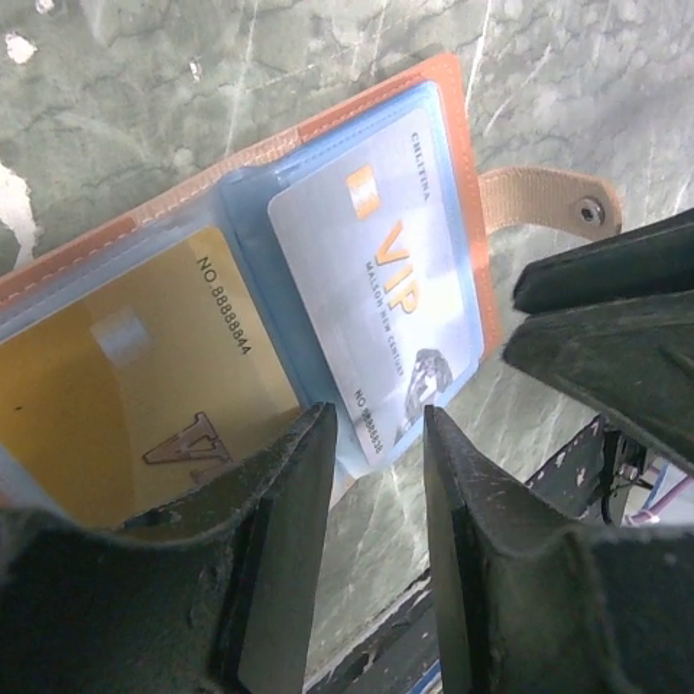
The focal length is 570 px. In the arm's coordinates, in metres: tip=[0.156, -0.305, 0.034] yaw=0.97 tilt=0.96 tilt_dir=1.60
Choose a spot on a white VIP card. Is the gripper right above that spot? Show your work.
White VIP card: pixel (362, 227)
Going straight down, the gripper lands at: (369, 406)
Error right in the image ~ -0.002 m
Error up in the image ~ 0.049 m
Image right, in the arm's axes = (cos(yaw), sin(yaw)) = (cos(0.97), sin(0.97)) = (0.565, 0.825)
Image up, in the arm's axes = (-sin(yaw), cos(yaw)) = (-0.825, 0.565)
Move = error right * image right + error up * image up = -0.002 * (0.565, 0.825) + 0.049 * (-0.825, 0.565) = (-0.042, 0.026) m
Target = tip + move = (0.156, -0.305) + (-0.042, 0.026) = (0.114, -0.279) m
Distance to move = sqrt((-0.042)**2 + 0.026**2) = 0.049 m
Lined up (within 0.02 m)? 0.049 >= 0.02, so no
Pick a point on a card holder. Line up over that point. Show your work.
Card holder: pixel (49, 346)
Going straight down, the gripper lands at: (369, 406)
Error right in the image ~ -0.072 m
Error up in the image ~ 0.037 m
Image right, in the arm's axes = (cos(yaw), sin(yaw)) = (cos(0.97), sin(0.97)) = (0.565, 0.825)
Image up, in the arm's axes = (-sin(yaw), cos(yaw)) = (-0.825, 0.565)
Move = error right * image right + error up * image up = -0.072 * (0.565, 0.825) + 0.037 * (-0.825, 0.565) = (-0.071, -0.038) m
Target = tip + move = (0.156, -0.305) + (-0.071, -0.038) = (0.085, -0.343) m
Distance to move = sqrt((-0.071)**2 + (-0.038)**2) = 0.081 m
Lined up already (within 0.02 m)? 0.081 >= 0.02, so no
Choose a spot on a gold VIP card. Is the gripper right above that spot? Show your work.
Gold VIP card: pixel (146, 386)
Going straight down, the gripper lands at: (369, 406)
Error right in the image ~ -0.057 m
Error up in the image ~ 0.024 m
Image right, in the arm's axes = (cos(yaw), sin(yaw)) = (cos(0.97), sin(0.97)) = (0.565, 0.825)
Image up, in the arm's axes = (-sin(yaw), cos(yaw)) = (-0.825, 0.565)
Move = error right * image right + error up * image up = -0.057 * (0.565, 0.825) + 0.024 * (-0.825, 0.565) = (-0.052, -0.033) m
Target = tip + move = (0.156, -0.305) + (-0.052, -0.033) = (0.104, -0.338) m
Distance to move = sqrt((-0.052)**2 + (-0.033)**2) = 0.062 m
Lined up (within 0.02 m)? 0.062 >= 0.02, so no
